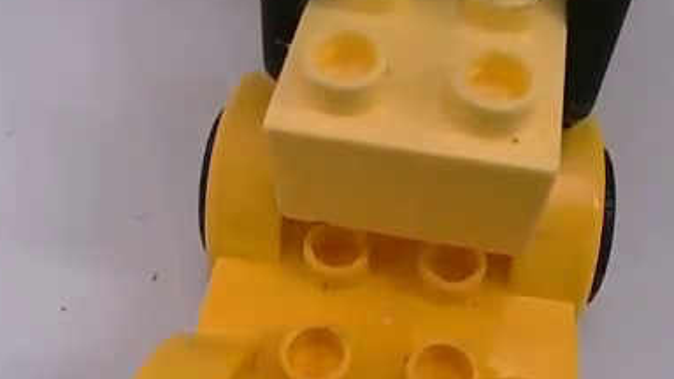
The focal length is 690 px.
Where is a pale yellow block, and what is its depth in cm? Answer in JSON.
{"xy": [415, 185], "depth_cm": 7.9}
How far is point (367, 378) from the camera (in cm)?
8.7
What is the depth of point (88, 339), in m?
0.11
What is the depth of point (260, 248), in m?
0.10
